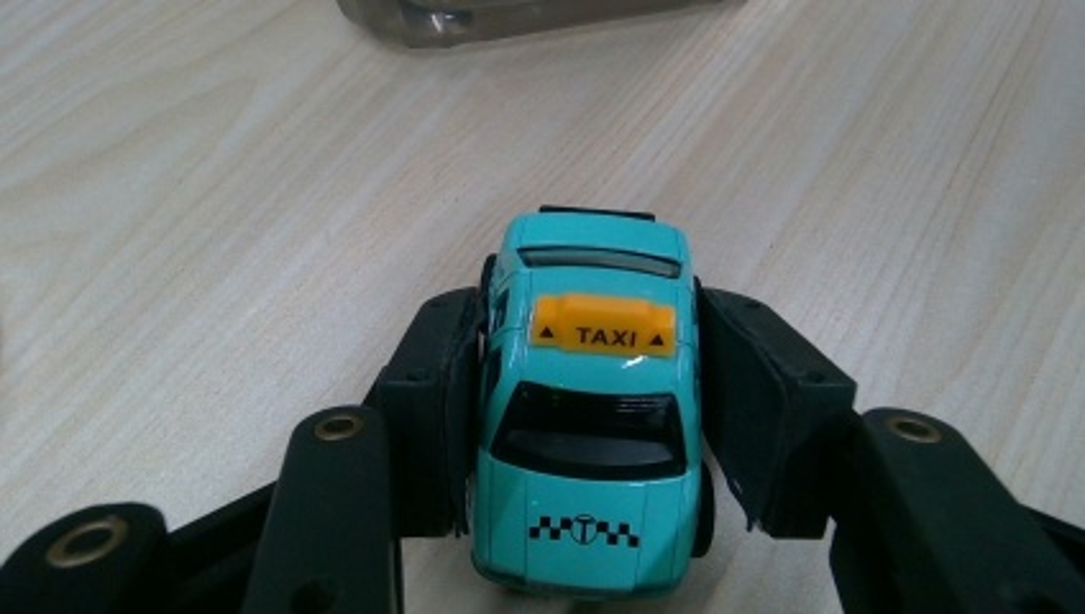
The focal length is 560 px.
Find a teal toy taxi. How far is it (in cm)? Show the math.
Location: (592, 502)
Endpoints: (479, 398), (697, 408)
Apparent size = √((697 - 479)² + (408 - 398)²) = 218 px
Physical size ≈ 3.1 cm
Depth = focal length · physical size / apparent size = 560 · 3.1 / 218 = 8.0 cm
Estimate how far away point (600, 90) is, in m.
0.145
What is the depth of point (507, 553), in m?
0.076
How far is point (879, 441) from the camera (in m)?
0.065
